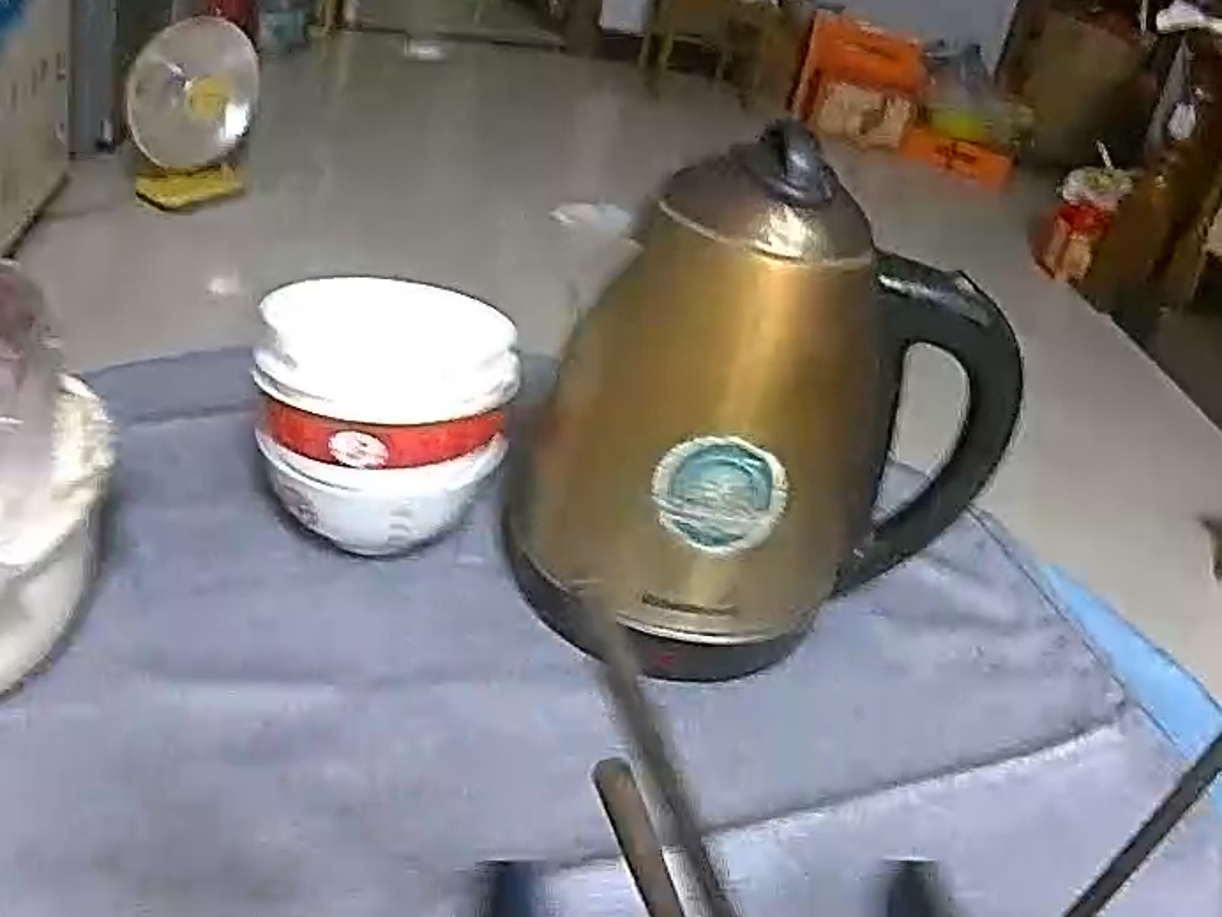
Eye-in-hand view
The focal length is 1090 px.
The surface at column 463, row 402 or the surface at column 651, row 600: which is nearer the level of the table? the surface at column 651, row 600
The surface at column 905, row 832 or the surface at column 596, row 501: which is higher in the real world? the surface at column 596, row 501
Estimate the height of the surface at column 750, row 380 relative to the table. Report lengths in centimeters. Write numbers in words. fourteen centimetres
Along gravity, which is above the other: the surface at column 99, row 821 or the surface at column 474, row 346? the surface at column 474, row 346
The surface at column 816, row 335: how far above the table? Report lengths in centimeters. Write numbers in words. sixteen centimetres
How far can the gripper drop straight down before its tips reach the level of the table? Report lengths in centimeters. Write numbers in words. twenty-three centimetres
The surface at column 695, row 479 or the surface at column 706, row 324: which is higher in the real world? the surface at column 706, row 324
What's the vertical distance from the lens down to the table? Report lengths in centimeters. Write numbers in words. thirty-three centimetres
